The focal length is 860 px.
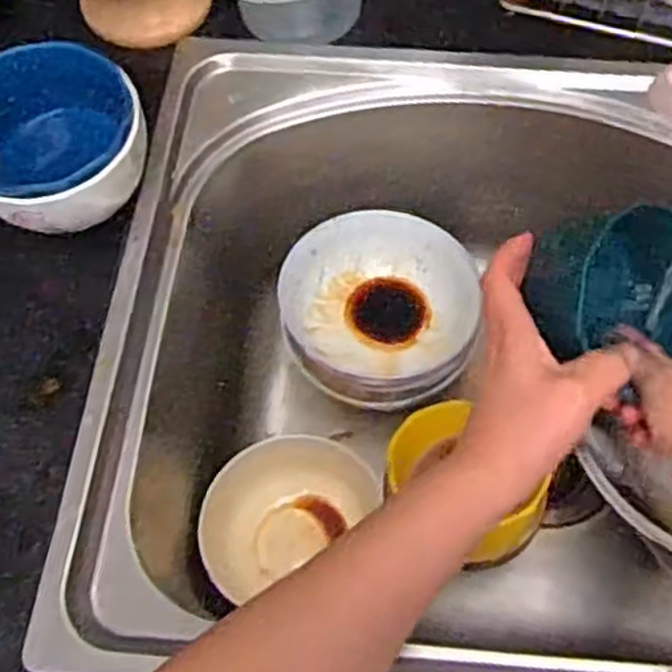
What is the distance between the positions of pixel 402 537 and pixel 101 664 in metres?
0.17

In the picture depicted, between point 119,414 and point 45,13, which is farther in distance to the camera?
point 45,13

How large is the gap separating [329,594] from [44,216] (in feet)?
0.91

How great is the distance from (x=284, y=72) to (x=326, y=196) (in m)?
0.09

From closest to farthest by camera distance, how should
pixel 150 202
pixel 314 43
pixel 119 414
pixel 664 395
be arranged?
pixel 664 395 → pixel 119 414 → pixel 150 202 → pixel 314 43

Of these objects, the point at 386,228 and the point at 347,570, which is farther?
the point at 386,228

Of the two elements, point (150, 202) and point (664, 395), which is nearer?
point (664, 395)

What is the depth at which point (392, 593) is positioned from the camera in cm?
40.4

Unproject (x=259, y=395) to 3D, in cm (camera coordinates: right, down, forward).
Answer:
(-5.8, 4.5, 66.6)

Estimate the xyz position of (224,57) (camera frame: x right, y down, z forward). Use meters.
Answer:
(-0.079, -0.197, 0.611)

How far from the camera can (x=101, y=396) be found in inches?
19.60

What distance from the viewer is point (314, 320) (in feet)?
2.14

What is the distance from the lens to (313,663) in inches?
14.97

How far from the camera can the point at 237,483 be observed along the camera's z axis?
2.129ft

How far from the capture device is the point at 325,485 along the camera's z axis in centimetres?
66.1

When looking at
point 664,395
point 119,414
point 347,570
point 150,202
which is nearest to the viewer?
point 347,570

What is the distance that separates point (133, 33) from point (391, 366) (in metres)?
0.30

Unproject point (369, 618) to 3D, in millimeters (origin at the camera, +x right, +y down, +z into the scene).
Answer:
(15, 129, 398)

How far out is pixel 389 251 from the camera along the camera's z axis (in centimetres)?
67.9

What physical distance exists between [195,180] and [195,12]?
14.1 cm

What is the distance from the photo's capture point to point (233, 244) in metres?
0.60

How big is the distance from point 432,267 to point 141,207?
23.8 cm

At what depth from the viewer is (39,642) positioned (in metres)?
0.44
